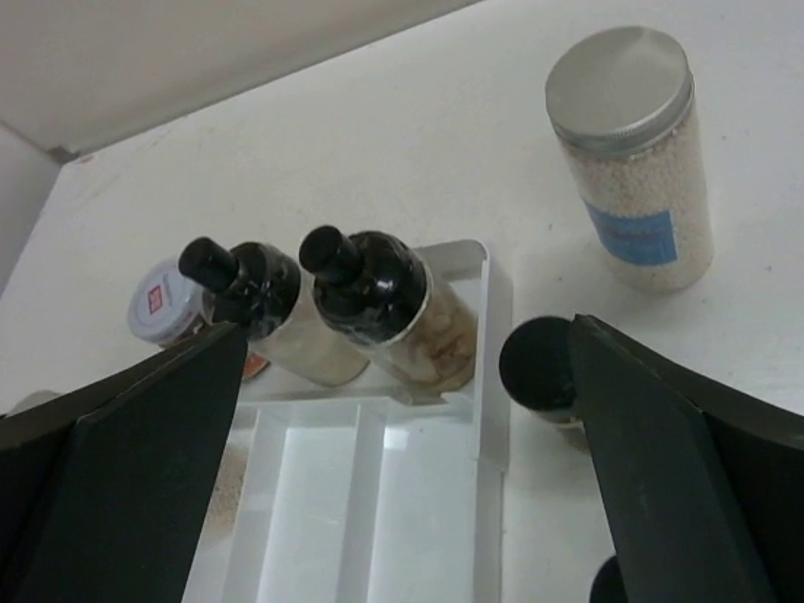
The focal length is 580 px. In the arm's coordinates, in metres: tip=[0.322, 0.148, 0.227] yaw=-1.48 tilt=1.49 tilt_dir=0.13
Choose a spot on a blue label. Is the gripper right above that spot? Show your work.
Blue label: at (634, 238)
Spot straight below the gripper: (593, 490)
Offset right in the picture ≈ 0.054 m
Offset up in the picture ≈ 0.098 m
Picture right, in the arm's axes = (cos(yaw), sin(yaw)) = (cos(-1.48), sin(-1.48)) = (0.091, -0.996)
Picture up, in the arm's axes = (-sin(yaw), cos(yaw)) = (0.996, 0.091)
Move = offset right · picture right + offset up · picture up = 0.054 · (0.091, -0.996) + 0.098 · (0.996, 0.091) = (0.103, -0.045) m
Target = tip + move = (0.322, 0.148) + (0.103, -0.045) = (0.425, 0.103) m
Distance to move = √(0.103² + (-0.045)²) = 0.112 m
Lined up (within 0.02 m)? 0.112 ≥ 0.02, so no
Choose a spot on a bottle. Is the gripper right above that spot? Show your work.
Bottle: at (381, 297)
Spot straight below the gripper: (593, 490)
Offset right in the picture ≈ -0.064 m
Offset up in the picture ≈ 0.076 m
Picture right, in the arm's axes = (cos(yaw), sin(yaw)) = (cos(-1.48), sin(-1.48)) = (0.091, -0.996)
Picture up, in the arm's axes = (-sin(yaw), cos(yaw)) = (0.996, 0.091)
Move = offset right · picture right + offset up · picture up = -0.064 · (0.091, -0.996) + 0.076 · (0.996, 0.091) = (0.070, 0.071) m
Target = tip + move = (0.322, 0.148) + (0.070, 0.071) = (0.392, 0.219) m
Distance to move = √(0.070² + 0.071²) = 0.100 m
Lined up (within 0.02 m)? 0.100 ≥ 0.02, so no
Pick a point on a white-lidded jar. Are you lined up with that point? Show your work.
White-lidded jar: at (620, 91)
Spot straight below the gripper: (593, 490)
Offset right in the picture ≈ 0.068 m
Offset up in the picture ≈ 0.114 m
Picture right, in the arm's axes = (cos(yaw), sin(yaw)) = (cos(-1.48), sin(-1.48)) = (0.091, -0.996)
Picture up, in the arm's axes = (-sin(yaw), cos(yaw)) = (0.996, 0.091)
Move = offset right · picture right + offset up · picture up = 0.068 · (0.091, -0.996) + 0.114 · (0.996, 0.091) = (0.120, -0.057) m
Target = tip + move = (0.322, 0.148) + (0.120, -0.057) = (0.442, 0.091) m
Distance to move = √(0.120² + (-0.057)²) = 0.133 m
Lined up (within 0.02 m)? 0.133 ≥ 0.02, so no
